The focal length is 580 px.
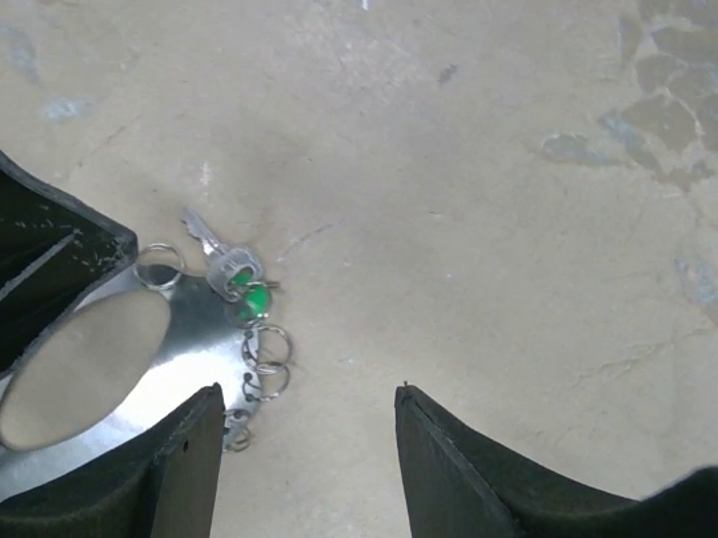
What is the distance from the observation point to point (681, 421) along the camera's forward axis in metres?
0.247

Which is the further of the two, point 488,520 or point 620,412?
point 620,412

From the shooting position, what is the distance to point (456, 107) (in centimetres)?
26.6

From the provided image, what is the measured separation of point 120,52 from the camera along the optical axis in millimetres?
284

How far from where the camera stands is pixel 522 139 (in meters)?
0.262

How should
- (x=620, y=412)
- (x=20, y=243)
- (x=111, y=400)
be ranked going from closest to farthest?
(x=20, y=243)
(x=620, y=412)
(x=111, y=400)

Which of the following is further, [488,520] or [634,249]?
[634,249]

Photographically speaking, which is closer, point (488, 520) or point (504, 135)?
point (488, 520)

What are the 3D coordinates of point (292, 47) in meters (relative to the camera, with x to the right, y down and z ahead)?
(-0.032, -0.105, 0.276)

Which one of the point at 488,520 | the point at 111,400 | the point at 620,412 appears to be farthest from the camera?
the point at 111,400

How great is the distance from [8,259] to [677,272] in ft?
0.825

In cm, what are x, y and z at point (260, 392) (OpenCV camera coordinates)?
(-4.6, 5.7, 26.4)

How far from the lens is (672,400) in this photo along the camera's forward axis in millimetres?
248

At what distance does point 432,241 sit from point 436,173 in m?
0.031

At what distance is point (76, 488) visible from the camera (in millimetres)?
79

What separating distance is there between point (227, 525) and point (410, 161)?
0.188 metres

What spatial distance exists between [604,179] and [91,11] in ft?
0.856

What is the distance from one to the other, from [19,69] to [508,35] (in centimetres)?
24.4

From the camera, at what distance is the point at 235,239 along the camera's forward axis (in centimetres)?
27.1

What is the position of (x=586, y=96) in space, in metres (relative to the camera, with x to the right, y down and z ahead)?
(0.099, -0.075, 0.261)

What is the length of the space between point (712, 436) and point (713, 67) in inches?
6.10

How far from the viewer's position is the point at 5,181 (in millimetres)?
147

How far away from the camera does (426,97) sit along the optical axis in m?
0.268
